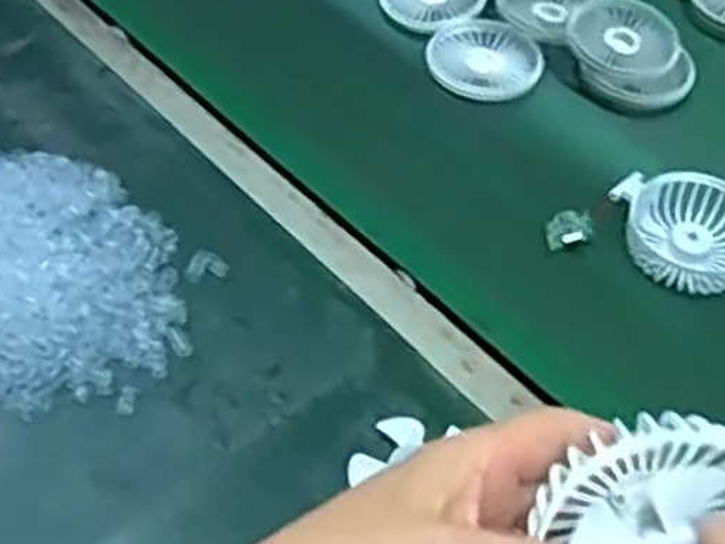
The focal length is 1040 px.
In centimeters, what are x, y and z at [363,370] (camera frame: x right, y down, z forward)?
(0.1, 6.1, 64.4)

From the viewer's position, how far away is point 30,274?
2.169 feet

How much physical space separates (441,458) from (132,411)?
33.3 cm

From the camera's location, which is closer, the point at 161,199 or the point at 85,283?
the point at 85,283

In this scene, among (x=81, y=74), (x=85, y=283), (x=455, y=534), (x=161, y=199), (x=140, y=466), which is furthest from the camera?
(x=81, y=74)

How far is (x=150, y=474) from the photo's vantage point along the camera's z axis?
593 mm

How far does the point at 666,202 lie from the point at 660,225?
0.059 feet

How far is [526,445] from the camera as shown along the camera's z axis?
33.9 cm

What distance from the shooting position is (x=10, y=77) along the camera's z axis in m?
0.81

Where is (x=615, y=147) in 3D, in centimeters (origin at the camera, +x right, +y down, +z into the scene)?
(21.3, -10.5, 87.4)

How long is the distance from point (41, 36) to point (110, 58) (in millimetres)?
65

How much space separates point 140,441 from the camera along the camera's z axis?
60.6cm

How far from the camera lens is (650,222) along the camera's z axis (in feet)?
2.37

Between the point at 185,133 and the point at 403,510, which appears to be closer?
the point at 403,510

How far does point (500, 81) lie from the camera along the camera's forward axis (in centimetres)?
84.9

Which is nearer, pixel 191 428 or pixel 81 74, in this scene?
pixel 191 428

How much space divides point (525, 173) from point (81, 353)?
42.5 cm

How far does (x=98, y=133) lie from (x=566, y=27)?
1.280 ft

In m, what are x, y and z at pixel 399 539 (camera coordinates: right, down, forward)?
(0.011, 0.078, 0.300)

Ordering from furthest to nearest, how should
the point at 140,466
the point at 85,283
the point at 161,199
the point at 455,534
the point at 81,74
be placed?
1. the point at 81,74
2. the point at 161,199
3. the point at 85,283
4. the point at 140,466
5. the point at 455,534

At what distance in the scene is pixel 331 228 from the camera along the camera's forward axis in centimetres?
73.0

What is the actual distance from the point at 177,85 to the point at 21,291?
0.25 meters

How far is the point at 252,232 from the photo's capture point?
71.4 centimetres
